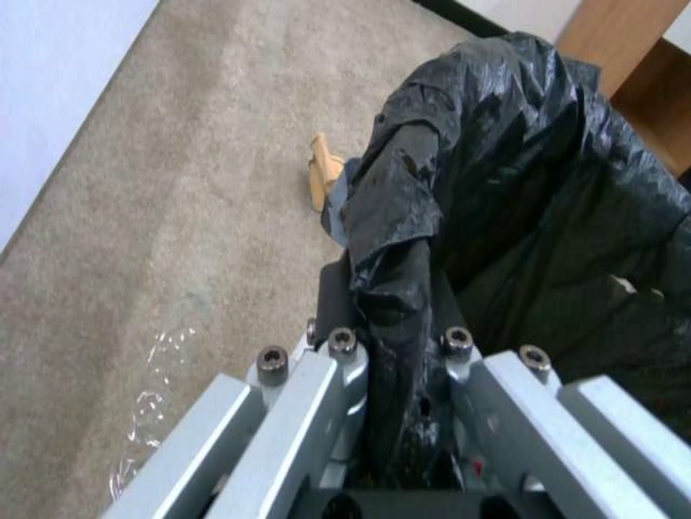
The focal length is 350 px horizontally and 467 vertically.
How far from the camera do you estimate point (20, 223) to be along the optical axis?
0.41m

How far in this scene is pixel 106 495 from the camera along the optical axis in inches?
13.38

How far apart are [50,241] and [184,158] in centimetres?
19.3

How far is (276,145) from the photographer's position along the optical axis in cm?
63.2

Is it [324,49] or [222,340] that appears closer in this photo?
[222,340]

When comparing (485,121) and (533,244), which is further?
(533,244)

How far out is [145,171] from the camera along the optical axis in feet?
1.68

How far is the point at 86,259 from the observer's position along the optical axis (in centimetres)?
43.0

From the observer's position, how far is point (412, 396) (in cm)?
8.8

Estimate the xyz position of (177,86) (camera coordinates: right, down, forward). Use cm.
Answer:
(-29.4, -22.6, 61.1)

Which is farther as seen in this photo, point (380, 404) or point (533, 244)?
point (533, 244)

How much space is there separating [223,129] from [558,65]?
554 millimetres

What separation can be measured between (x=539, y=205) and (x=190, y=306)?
0.41 metres

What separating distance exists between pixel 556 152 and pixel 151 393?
0.42m

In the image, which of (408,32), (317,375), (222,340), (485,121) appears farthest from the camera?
(408,32)

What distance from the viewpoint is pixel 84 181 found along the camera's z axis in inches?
18.65

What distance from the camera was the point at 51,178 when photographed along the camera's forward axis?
1.491ft

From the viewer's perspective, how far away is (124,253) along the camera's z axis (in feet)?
1.48

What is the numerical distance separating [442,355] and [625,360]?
175 millimetres

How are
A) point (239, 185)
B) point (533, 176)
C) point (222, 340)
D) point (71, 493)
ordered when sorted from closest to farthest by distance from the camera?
point (533, 176) → point (71, 493) → point (222, 340) → point (239, 185)

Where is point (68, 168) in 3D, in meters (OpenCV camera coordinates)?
(-0.378, -0.092, 0.473)

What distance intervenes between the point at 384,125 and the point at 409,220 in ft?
0.12

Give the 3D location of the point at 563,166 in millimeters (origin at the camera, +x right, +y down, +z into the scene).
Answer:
(108, -34, 173)
